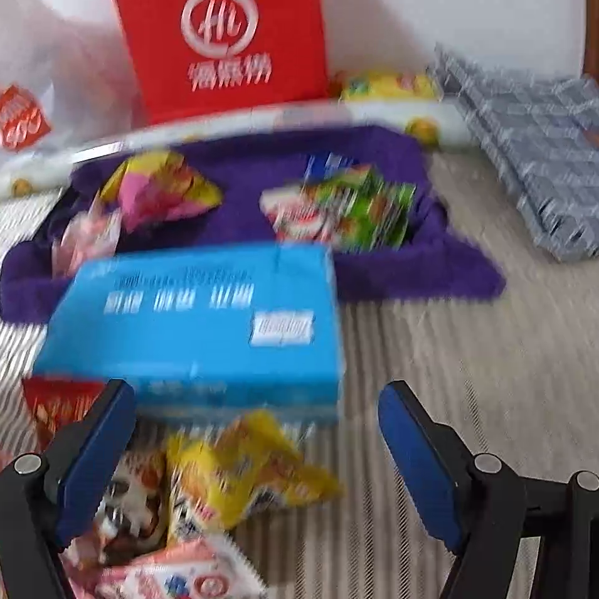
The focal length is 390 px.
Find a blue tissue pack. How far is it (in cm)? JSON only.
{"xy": [212, 333], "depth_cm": 17.1}
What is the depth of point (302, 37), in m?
0.35
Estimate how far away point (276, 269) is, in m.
0.20
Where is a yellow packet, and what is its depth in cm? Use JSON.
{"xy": [251, 469], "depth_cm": 13.1}
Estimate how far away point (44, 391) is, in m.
0.17
